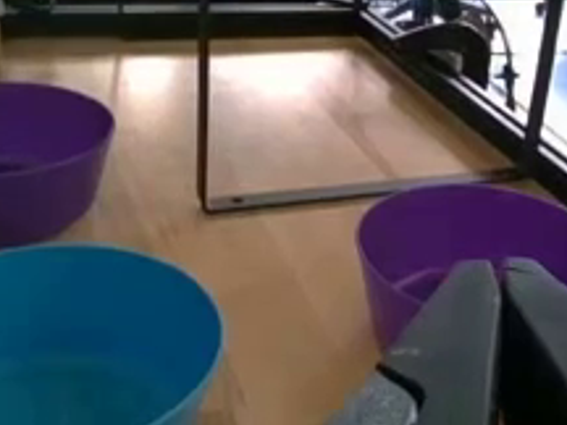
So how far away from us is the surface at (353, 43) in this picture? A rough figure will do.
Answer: 76 cm
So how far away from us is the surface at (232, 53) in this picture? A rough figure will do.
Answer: 71 cm
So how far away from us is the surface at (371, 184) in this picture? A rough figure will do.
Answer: 51 cm
